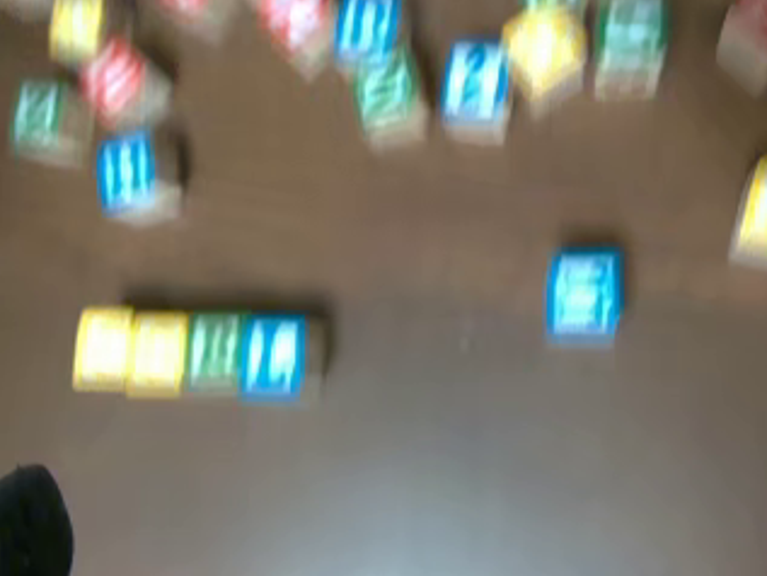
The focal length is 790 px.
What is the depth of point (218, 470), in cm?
39.4
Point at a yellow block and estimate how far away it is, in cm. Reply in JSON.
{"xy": [102, 347], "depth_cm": 38.6}
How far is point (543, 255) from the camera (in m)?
0.381
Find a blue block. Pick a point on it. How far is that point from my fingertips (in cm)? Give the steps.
Where the fingertips would meet: pixel (435, 512), depth ≈ 9.5 cm
Blue block: pixel (586, 267), depth ≈ 34.6 cm
Ahead = object depth − fingertip depth = 34.6 − 9.5 = 25.1 cm
Right of the fingertips ≈ 6.6 cm
Down from the fingertips ≈ -1.6 cm
Total distance = √(ahead² + right² + down²) = √(25.1² + 6.6² + (-1.6)²) = 26.0 cm
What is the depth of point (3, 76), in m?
0.466
